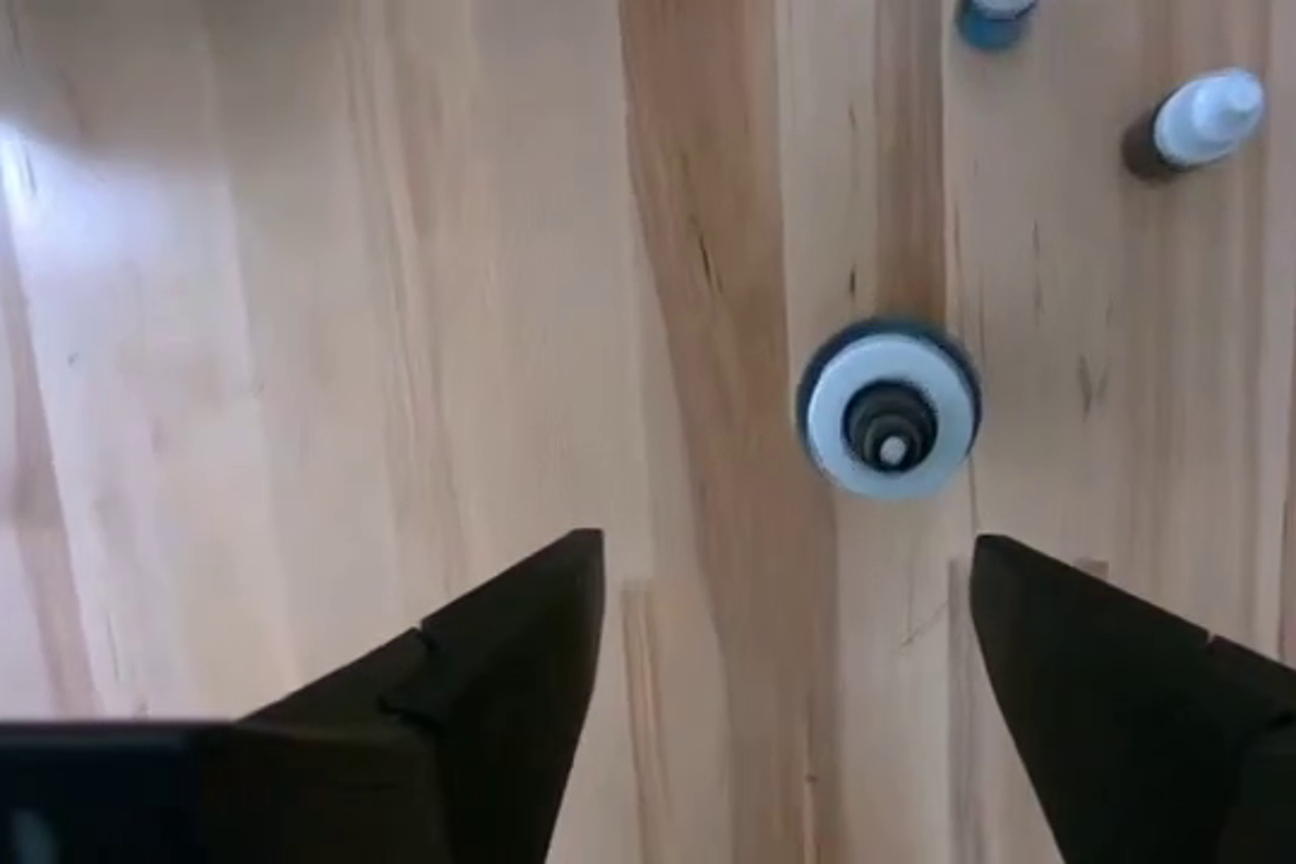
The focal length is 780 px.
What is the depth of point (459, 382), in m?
0.243
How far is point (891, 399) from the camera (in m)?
0.126
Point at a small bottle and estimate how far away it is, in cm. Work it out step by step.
Position in the image: (1194, 130)
Edge pixels: (1172, 96), (1220, 159)
Span in the image = sqrt((1220 - 1172)**2 + (159 - 96)**2) = 79 px
Physical span ~ 1.7 cm
Distance from the camera = focal length * physical span / span in the image = 780 * 1.7 / 79 = 16.8 cm
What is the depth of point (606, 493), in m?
0.240
